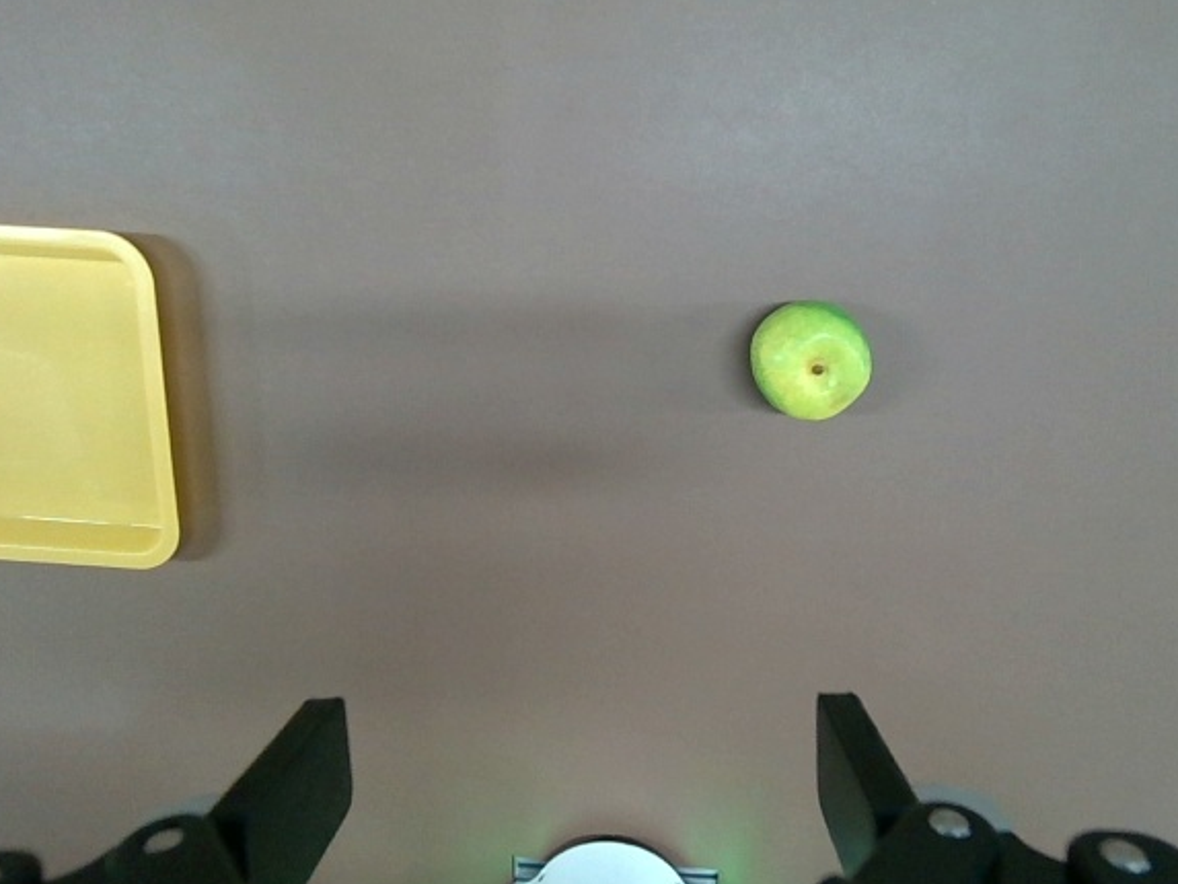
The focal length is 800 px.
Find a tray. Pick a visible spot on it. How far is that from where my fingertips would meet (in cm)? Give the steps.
Where the fingertips would meet: pixel (583, 710), depth ≈ 16.4 cm
Tray: pixel (66, 395), depth ≈ 62.3 cm
Ahead = object depth - fingertip depth = 62.3 - 16.4 = 45.9 cm
Right of the fingertips ≈ -43.9 cm
Down from the fingertips ≈ -7.9 cm
Straight-line distance = √(ahead² + right² + down²) = √(45.9² + (-43.9)² + (-7.9)²) = 64.0 cm
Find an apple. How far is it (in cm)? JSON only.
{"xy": [811, 360], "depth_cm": 52.6}
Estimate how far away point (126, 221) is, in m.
0.587
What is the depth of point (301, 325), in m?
0.602
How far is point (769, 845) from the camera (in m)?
0.707
